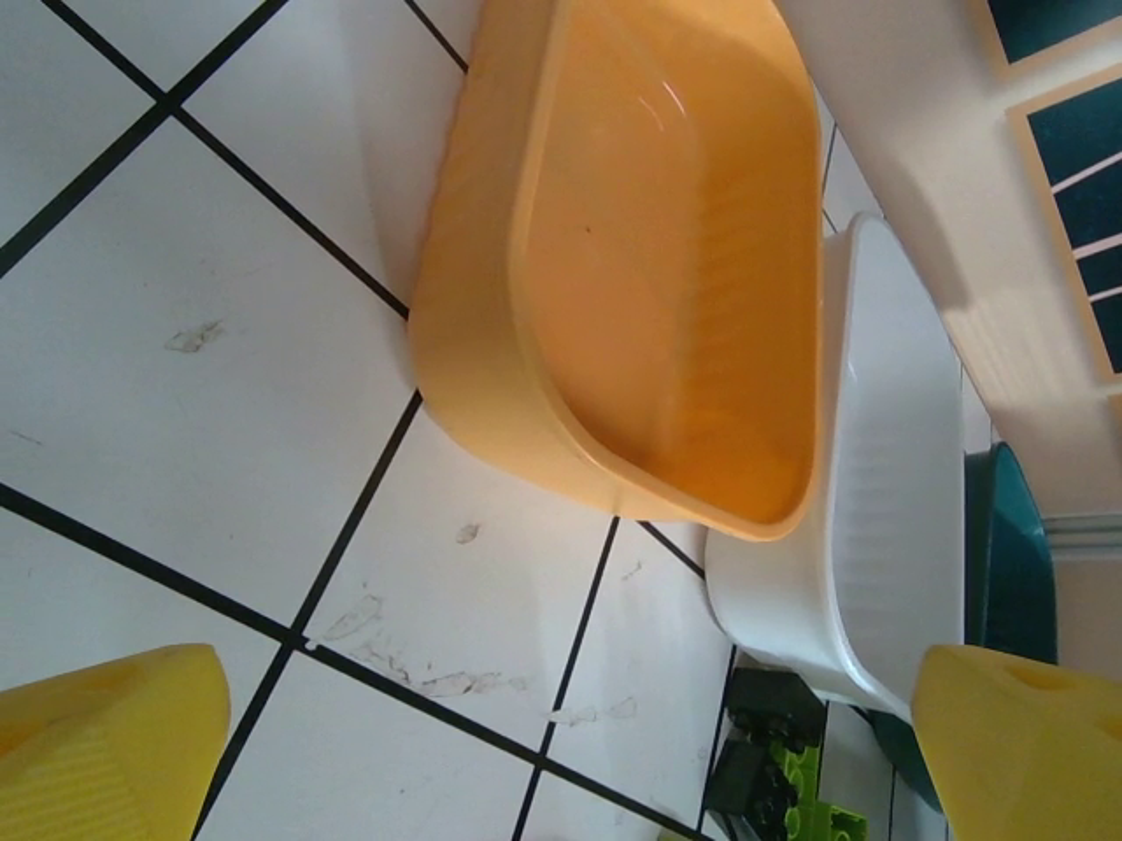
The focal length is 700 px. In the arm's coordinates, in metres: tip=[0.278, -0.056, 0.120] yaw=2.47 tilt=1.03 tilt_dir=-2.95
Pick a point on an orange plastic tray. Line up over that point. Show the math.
Orange plastic tray: at (617, 314)
Where the gripper would land: (232, 641)
Error right in the picture ≈ 0.141 m
Error up in the picture ≈ 0.126 m
Picture right, in the arm's axes = (cos(yaw), sin(yaw)) = (cos(2.47), sin(2.47)) = (-0.783, 0.622)
Picture up, in the arm's axes = (-sin(yaw), cos(yaw)) = (-0.622, -0.783)
Move = error right · picture right + error up · picture up = 0.141 · (-0.783, 0.622) + 0.126 · (-0.622, -0.783) = (-0.189, -0.011) m
Target = tip + move = (0.278, -0.056) + (-0.189, -0.011) = (0.089, -0.067) m
Length of the move = √((-0.189)² + (-0.011)²) = 0.189 m
Lined up to begin with (within 0.02 m)? 0.189 ≥ 0.02, so no
